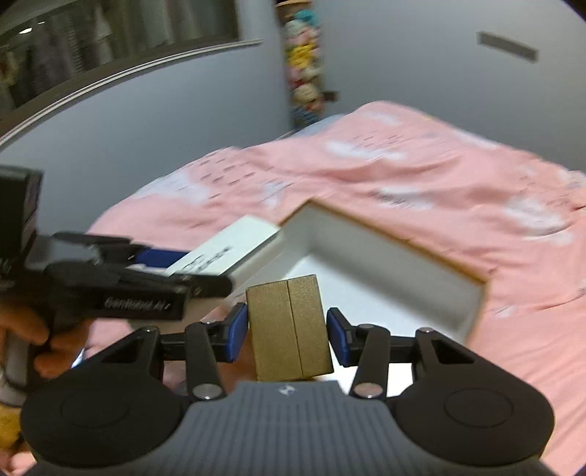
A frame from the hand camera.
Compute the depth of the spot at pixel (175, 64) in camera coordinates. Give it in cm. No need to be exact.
116 cm

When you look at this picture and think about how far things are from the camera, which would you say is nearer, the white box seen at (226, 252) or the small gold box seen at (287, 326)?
the small gold box

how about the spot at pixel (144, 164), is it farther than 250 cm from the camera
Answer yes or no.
no

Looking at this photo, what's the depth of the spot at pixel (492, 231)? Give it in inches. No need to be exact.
18 in

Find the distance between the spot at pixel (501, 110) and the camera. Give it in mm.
1224 mm

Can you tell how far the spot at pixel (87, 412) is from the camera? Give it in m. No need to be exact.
0.04 m

